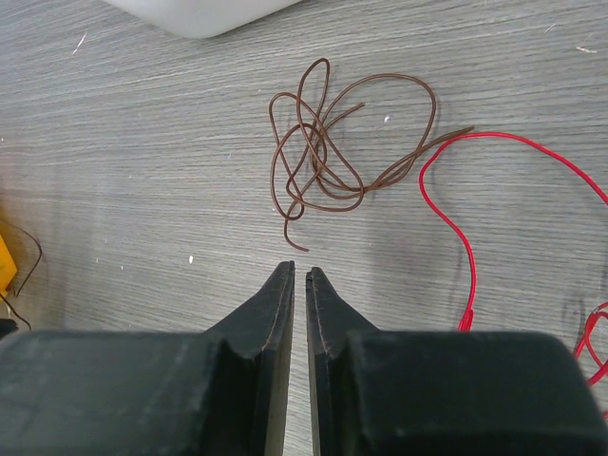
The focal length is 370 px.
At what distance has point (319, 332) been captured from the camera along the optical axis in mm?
81

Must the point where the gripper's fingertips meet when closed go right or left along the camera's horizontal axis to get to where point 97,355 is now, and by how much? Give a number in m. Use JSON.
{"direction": "left", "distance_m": 0.016}

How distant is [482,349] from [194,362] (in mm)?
27

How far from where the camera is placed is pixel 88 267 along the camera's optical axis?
33.8 centimetres

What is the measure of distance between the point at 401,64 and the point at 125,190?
0.786ft

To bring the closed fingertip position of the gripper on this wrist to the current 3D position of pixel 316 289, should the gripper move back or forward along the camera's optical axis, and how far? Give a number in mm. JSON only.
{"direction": "back", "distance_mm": 36}

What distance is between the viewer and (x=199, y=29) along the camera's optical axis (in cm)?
24.2

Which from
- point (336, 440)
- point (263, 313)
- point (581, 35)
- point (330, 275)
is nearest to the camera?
point (336, 440)

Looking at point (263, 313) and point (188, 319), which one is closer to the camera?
point (263, 313)

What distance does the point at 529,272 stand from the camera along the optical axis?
0.181 metres

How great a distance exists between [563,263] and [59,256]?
0.407 m

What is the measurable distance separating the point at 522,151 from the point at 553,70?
0.040 meters

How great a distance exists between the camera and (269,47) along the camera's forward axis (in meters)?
0.248

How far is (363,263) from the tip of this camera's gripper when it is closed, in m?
0.079

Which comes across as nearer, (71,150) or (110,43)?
(110,43)

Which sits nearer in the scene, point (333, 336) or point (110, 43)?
point (333, 336)

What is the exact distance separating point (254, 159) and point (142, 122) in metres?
0.117

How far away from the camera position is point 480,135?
0.189 m

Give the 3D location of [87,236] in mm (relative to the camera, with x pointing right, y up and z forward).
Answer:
(-200, -8, 339)

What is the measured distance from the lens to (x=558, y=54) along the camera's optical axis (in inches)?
6.87

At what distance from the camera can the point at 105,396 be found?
3.1 cm

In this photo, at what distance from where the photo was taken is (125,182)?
0.314m

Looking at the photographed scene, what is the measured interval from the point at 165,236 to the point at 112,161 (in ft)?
0.299

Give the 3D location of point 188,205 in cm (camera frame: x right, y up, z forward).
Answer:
(-8.9, 1.7, 28.2)

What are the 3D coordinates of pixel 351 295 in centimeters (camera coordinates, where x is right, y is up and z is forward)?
(2.7, -4.1, 22.3)

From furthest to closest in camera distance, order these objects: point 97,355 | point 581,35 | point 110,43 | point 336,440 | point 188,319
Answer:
point 110,43 → point 188,319 → point 581,35 → point 336,440 → point 97,355

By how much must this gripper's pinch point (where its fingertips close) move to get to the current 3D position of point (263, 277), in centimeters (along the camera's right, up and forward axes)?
(-2.5, -1.6, 10.2)
